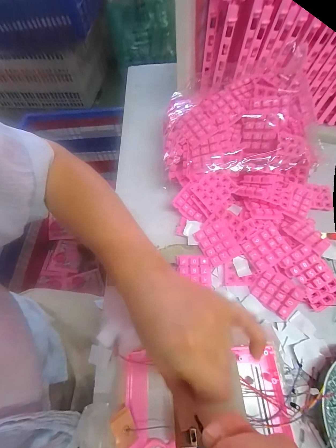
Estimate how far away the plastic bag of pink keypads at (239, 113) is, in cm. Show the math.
Opposite edges: (166, 116), (315, 116)
Actual span ≈ 25.1 cm
Span in pixels = 315 − 166 = 149 px
Focal length ≈ 210 px
Depth = focal length × actual span / span in pixels = 210 × 25.1 / 149 = 35.4 cm
